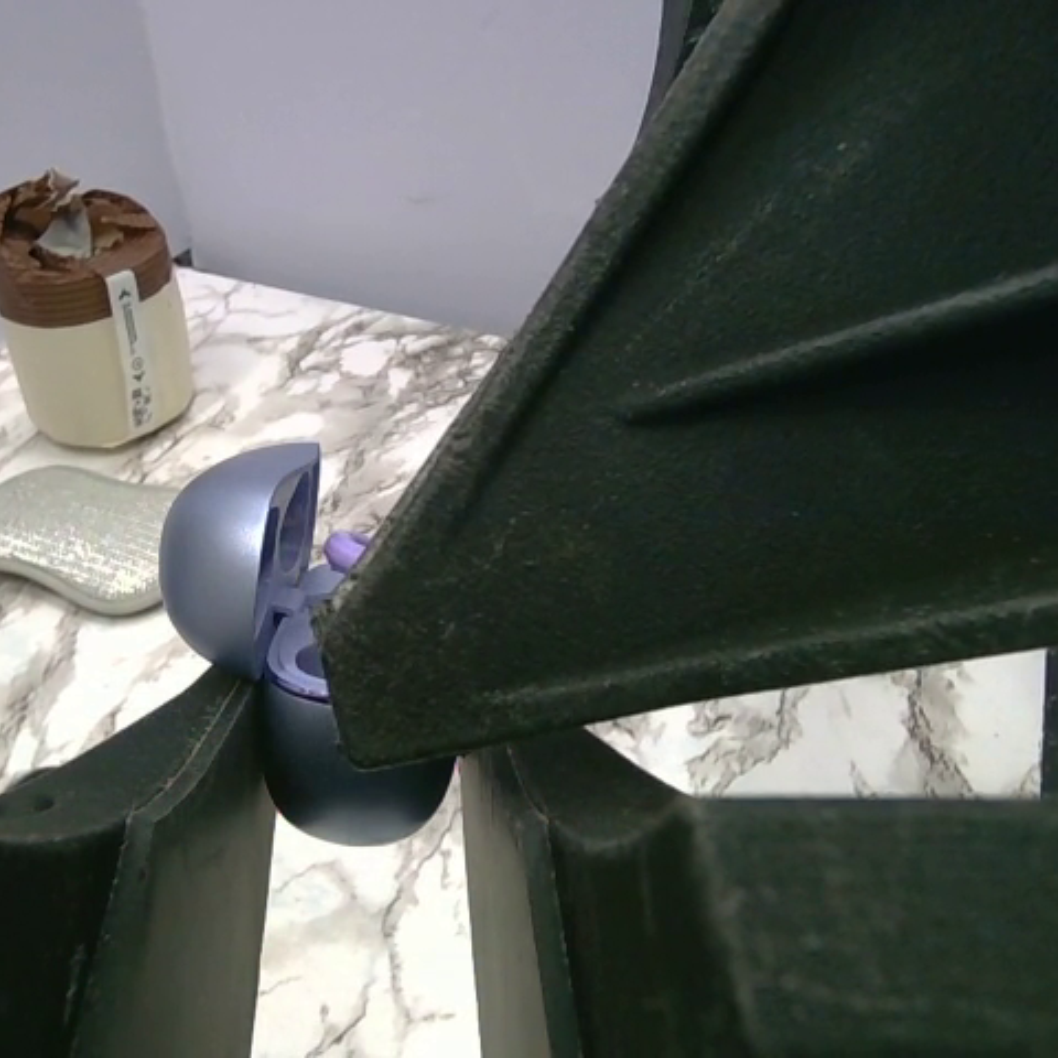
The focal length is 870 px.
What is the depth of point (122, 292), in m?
0.49
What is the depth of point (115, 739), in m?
0.09
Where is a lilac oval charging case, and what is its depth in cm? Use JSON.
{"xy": [241, 589], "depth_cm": 10.3}
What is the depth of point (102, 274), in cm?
47.8
